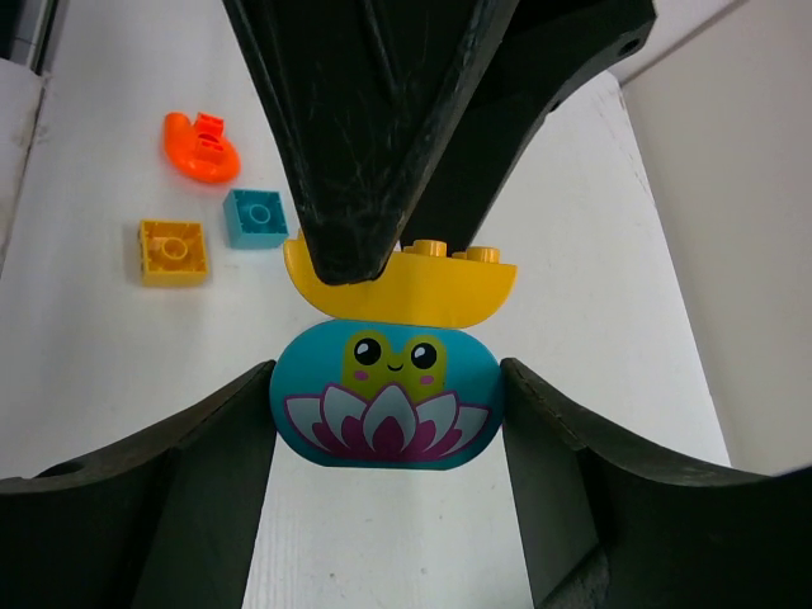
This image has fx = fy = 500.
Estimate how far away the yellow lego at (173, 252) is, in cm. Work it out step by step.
Real size ≈ 3.6 cm
Endpoints: (173, 221), (173, 286)
Size in the image = 286 − 221 = 65 px
Distance from the camera = focal length × real size ÷ size in the image = 500 × 3.6 ÷ 65 = 27.7 cm
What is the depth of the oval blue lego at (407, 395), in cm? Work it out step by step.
Real size ≈ 6.1 cm
Endpoints: (270, 390), (502, 399)
Size in the image = √((502 − 270)² + (399 − 390)²) = 232 px
Distance from the camera = focal length × real size ÷ size in the image = 500 × 6.1 ÷ 232 = 13.1 cm
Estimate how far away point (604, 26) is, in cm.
14.9
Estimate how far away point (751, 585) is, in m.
0.045
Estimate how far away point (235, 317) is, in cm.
30.1
